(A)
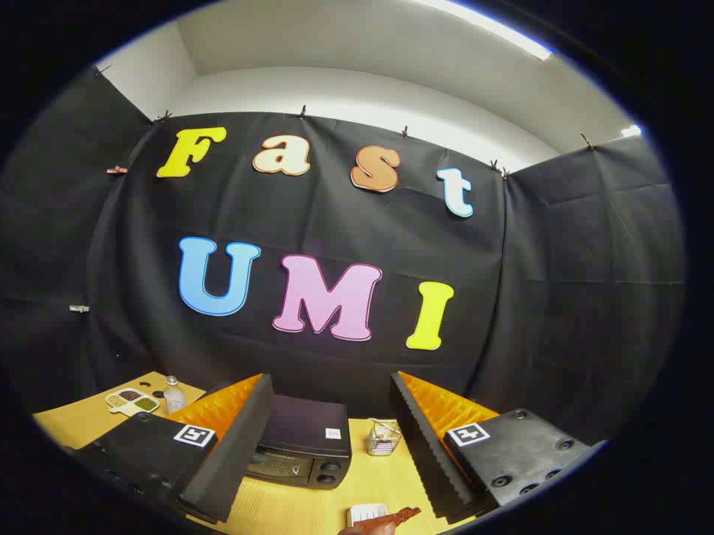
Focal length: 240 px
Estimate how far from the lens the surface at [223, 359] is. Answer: The image puts the surface at [223, 359] at a depth of 728 millimetres.
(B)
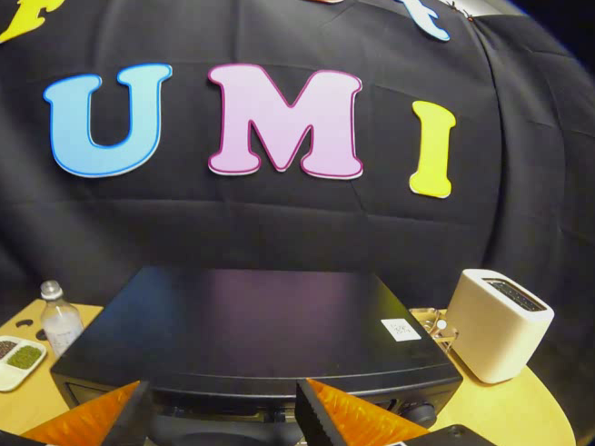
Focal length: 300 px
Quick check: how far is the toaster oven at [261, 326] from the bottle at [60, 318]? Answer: The actual distance between the toaster oven at [261, 326] and the bottle at [60, 318] is close to 266 millimetres.
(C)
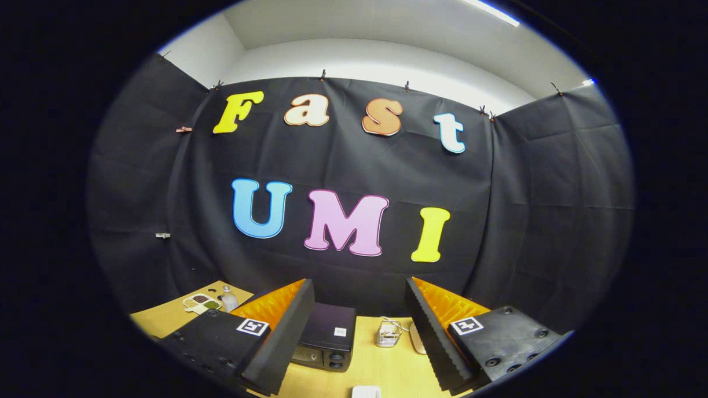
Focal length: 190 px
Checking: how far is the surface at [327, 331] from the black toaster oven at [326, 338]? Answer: The straight-line distance between the surface at [327, 331] and the black toaster oven at [326, 338] is 31 millimetres.
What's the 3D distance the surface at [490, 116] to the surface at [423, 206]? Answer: As the crow flies, the surface at [490, 116] to the surface at [423, 206] is 918 millimetres.
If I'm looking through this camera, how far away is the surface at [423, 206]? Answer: The z-distance from the camera to the surface at [423, 206] is 840 millimetres.
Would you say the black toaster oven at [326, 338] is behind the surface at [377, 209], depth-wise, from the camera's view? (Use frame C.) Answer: no
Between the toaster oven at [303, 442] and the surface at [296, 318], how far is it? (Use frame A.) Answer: Taking depth into account, the surface at [296, 318] and the toaster oven at [303, 442] are 517 millimetres apart.
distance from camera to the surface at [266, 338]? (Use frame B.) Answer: The camera depth at the surface at [266, 338] is 217 millimetres.
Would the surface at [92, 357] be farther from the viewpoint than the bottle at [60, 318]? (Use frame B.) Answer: no
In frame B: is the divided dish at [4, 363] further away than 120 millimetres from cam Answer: yes
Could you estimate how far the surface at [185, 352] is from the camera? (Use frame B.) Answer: Measured from the camera, the surface at [185, 352] is 184 millimetres away.
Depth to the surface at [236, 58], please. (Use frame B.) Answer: Seen from the camera, the surface at [236, 58] lies at a depth of 579 millimetres.
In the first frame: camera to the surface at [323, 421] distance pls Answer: By my estimate, the surface at [323, 421] is 403 millimetres from the camera.
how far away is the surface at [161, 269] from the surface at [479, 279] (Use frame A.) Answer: As the crow flies, the surface at [479, 279] to the surface at [161, 269] is 1280 millimetres.
